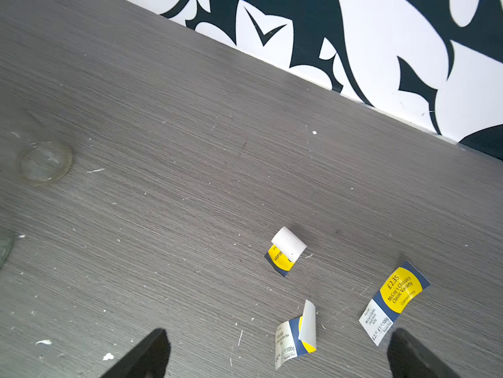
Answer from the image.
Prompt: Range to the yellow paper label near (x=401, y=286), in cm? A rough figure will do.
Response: Along the camera's viewing axis, the yellow paper label near (x=401, y=286) is 33 centimeters out.

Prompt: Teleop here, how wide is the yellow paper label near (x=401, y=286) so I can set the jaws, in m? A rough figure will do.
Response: For the yellow paper label near (x=401, y=286), the width is 0.05 meters.

